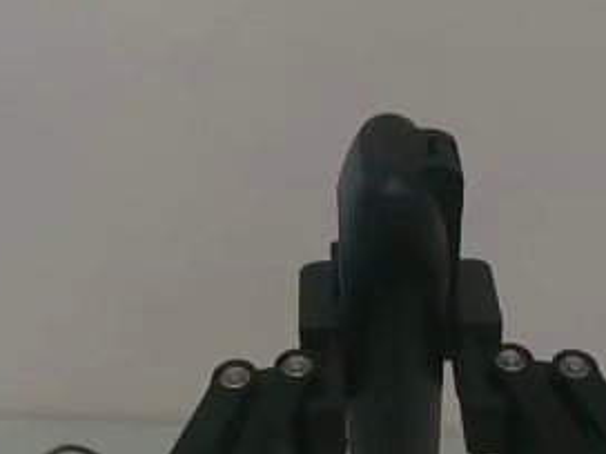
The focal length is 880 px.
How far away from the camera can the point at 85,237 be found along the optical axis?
2.142ft

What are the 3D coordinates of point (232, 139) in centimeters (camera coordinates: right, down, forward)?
(-4.7, -6.0, 59.4)

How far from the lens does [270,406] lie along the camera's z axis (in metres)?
0.147

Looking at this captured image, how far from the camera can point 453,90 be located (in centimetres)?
54.4

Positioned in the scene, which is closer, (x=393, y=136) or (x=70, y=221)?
(x=393, y=136)

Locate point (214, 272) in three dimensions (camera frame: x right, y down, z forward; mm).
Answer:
(-62, 31, 639)

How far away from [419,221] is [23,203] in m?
0.555

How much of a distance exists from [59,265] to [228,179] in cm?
15.5

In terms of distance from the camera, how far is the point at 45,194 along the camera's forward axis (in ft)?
2.120

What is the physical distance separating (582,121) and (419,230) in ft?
1.378

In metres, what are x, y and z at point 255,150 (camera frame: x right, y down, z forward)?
(-0.032, -0.053, 0.593)

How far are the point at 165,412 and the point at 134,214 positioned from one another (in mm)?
164

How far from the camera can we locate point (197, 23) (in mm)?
567

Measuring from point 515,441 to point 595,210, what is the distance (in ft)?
1.434

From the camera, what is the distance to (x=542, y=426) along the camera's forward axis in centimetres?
14.0

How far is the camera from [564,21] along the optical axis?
51.1 cm

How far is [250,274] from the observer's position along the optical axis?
63.3 centimetres

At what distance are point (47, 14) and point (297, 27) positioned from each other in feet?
0.566

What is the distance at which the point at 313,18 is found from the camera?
1.795 feet
